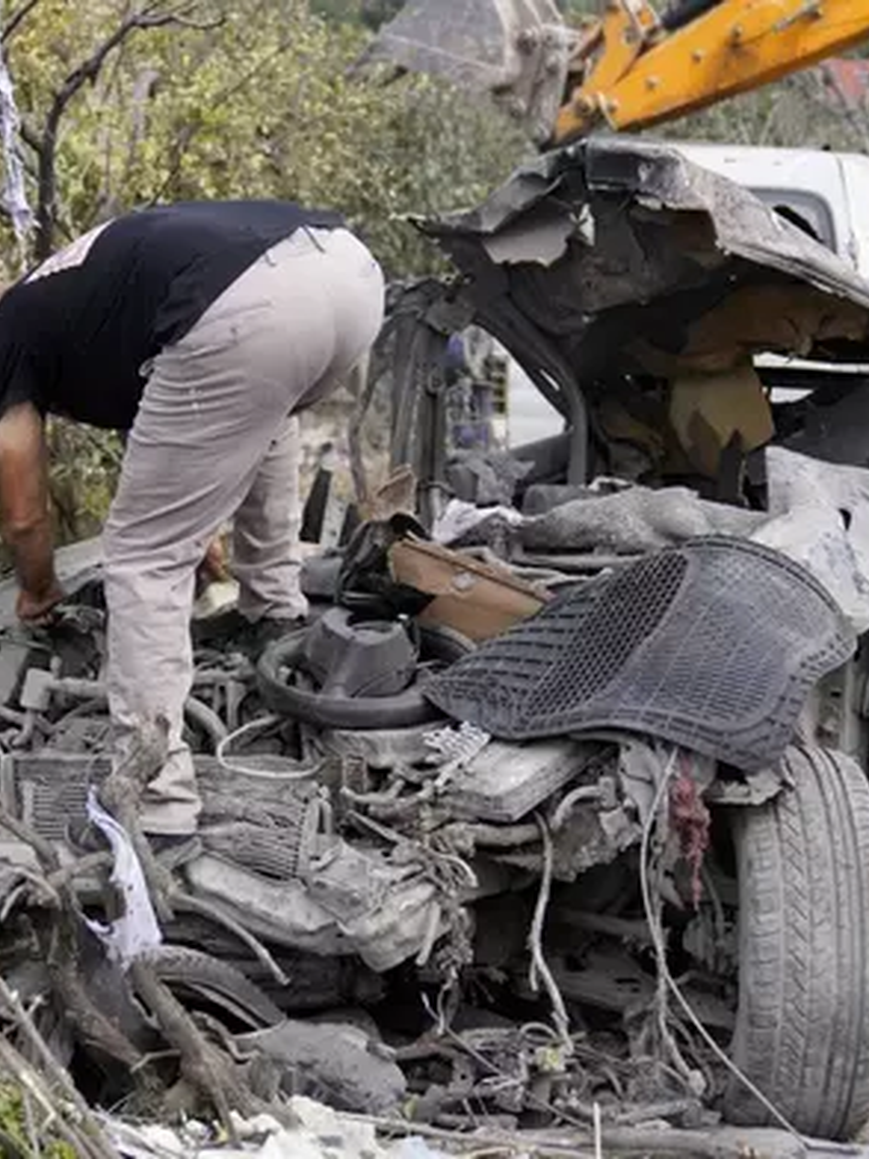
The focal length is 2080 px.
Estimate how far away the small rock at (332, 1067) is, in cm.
371.3
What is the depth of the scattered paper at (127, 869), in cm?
354.3
